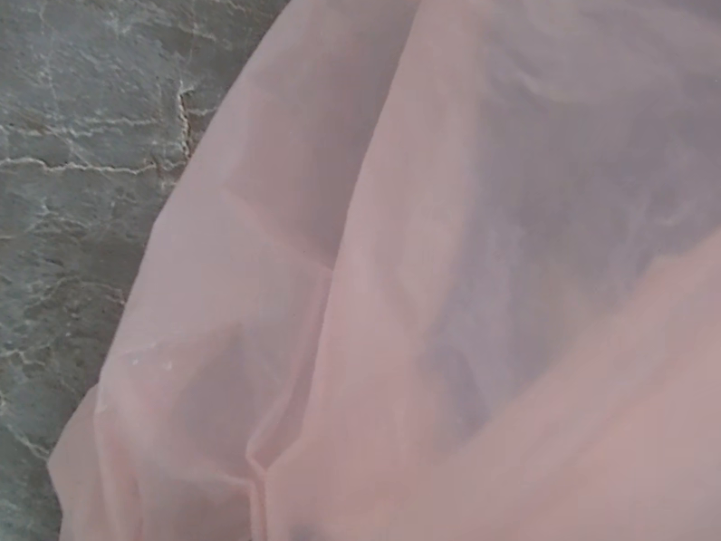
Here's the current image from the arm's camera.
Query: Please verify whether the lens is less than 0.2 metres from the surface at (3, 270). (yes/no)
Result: yes
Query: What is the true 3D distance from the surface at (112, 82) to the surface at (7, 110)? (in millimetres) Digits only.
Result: 22
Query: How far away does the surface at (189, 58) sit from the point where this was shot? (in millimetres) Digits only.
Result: 130
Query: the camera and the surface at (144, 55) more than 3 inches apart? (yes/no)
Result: yes
